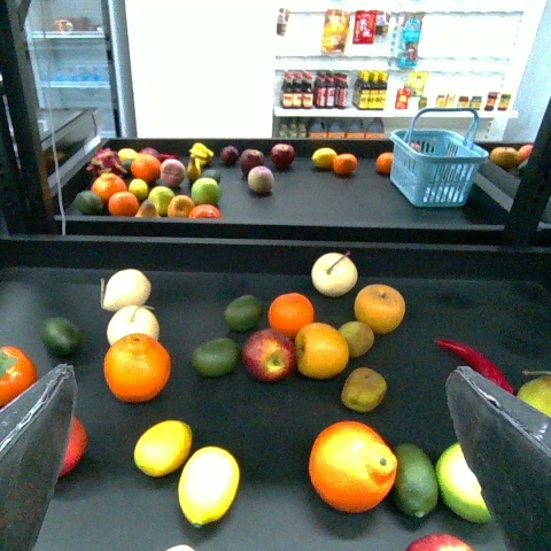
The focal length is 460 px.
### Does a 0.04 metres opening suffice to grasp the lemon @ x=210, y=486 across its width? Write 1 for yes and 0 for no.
0

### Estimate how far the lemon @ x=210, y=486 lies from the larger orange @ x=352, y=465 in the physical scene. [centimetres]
16.0

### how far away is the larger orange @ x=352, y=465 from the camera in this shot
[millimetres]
502

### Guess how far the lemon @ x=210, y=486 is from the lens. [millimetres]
511

